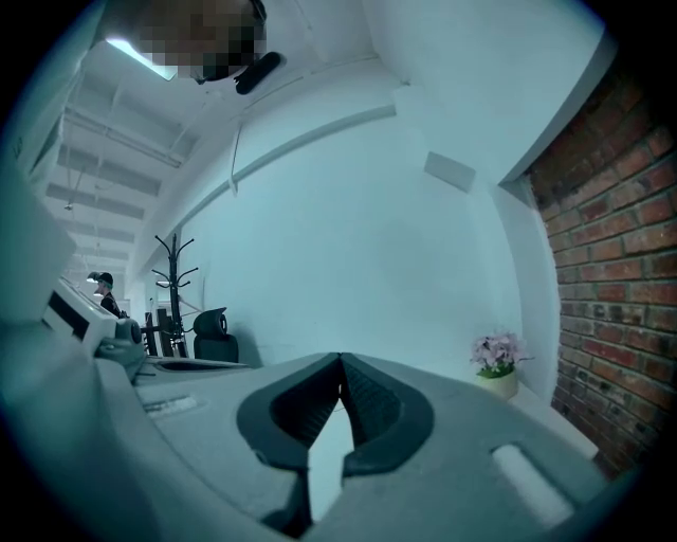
For this image, is the camera closer to the point at column 218, row 322 or not, when compared with the point at column 464, row 186? no
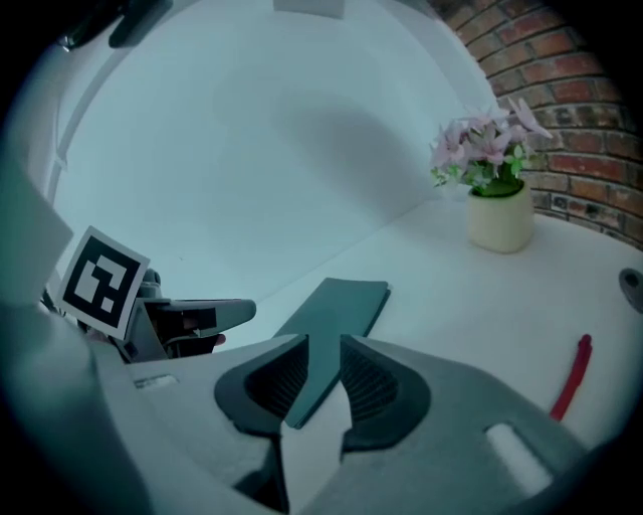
For this image, is the camera closer to the point at column 323, row 390 or not, when compared with the point at column 194, row 196? yes
